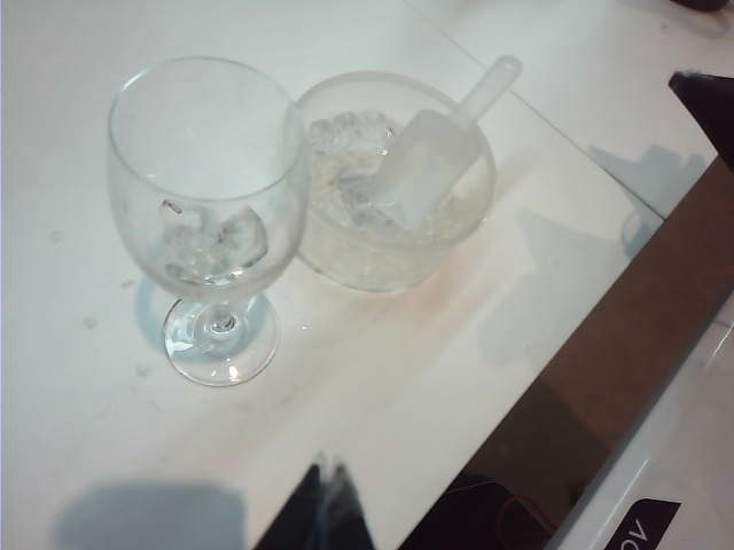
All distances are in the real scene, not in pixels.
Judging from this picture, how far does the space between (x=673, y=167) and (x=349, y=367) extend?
1.310 ft

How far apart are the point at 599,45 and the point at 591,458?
968 mm

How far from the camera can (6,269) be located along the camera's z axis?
13.30 inches

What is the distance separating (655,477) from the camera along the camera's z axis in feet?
1.298

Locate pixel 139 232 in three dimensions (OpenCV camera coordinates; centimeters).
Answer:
(-8.5, -1.6, 18.7)

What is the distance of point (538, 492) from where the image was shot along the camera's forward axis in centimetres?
116.6

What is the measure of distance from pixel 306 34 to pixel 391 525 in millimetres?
430

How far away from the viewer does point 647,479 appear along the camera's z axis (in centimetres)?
39.3

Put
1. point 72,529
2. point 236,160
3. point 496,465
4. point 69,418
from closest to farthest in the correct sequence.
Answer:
point 236,160 → point 72,529 → point 69,418 → point 496,465

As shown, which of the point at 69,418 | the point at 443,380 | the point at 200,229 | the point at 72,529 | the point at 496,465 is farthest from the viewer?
the point at 496,465

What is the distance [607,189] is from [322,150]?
0.283 m

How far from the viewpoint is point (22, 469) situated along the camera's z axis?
0.290m

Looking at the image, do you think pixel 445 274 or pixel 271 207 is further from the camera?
pixel 445 274

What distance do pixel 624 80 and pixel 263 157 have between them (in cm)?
50.7

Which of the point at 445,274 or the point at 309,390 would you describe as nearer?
the point at 309,390

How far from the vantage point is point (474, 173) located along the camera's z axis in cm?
38.2

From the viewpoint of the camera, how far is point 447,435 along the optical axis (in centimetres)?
35.1

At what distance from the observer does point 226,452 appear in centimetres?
31.8

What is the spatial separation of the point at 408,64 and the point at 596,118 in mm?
202

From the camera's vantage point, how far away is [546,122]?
52.0 cm

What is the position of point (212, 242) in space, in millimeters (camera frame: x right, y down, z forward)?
(-59, -12, 188)

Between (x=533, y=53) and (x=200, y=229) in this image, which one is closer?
(x=200, y=229)

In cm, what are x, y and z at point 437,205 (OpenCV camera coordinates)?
(4.4, -5.1, 37.2)
